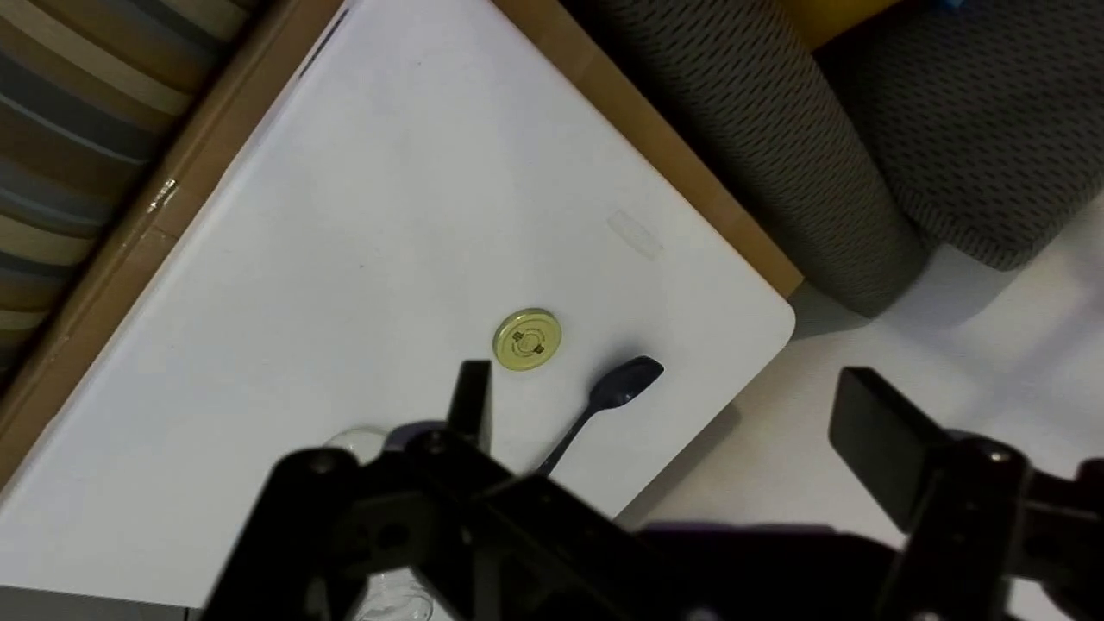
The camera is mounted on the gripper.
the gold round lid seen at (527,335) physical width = 7 centimeters
